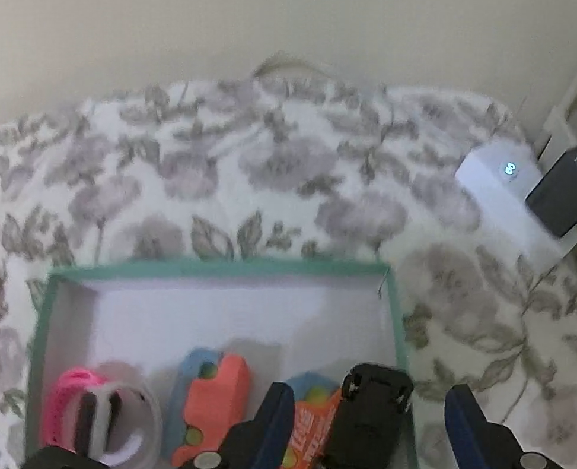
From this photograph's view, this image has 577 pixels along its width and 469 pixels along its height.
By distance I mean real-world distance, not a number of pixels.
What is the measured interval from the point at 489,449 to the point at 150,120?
0.367m

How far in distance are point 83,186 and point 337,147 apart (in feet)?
0.753

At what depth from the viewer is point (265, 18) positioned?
1.119 ft

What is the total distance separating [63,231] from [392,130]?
30.3 cm

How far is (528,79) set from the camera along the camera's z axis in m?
0.358

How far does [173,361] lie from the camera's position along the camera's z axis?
208 mm

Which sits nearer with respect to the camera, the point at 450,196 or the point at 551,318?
the point at 551,318

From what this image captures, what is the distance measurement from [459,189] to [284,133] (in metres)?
0.159

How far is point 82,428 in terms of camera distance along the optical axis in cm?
14.5

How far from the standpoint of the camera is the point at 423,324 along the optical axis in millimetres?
220

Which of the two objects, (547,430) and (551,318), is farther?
(551,318)

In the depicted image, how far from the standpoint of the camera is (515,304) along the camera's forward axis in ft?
0.742

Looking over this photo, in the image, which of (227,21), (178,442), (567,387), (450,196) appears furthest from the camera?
(227,21)

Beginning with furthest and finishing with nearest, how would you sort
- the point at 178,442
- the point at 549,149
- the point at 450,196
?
the point at 549,149, the point at 450,196, the point at 178,442

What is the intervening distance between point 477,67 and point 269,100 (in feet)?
0.805

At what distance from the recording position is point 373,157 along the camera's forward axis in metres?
0.302

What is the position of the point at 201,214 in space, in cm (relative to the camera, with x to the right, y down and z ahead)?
(-6.5, -1.6, 27.0)

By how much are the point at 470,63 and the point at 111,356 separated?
45.1 centimetres

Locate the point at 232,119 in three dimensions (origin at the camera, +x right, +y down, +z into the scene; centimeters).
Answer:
(-5.5, -10.7, 32.9)

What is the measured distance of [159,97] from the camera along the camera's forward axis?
1.169 feet

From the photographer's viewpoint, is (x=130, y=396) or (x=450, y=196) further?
(x=450, y=196)

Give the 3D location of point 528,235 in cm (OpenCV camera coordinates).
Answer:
(18.5, -0.5, 24.1)

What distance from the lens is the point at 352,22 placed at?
1.119 ft
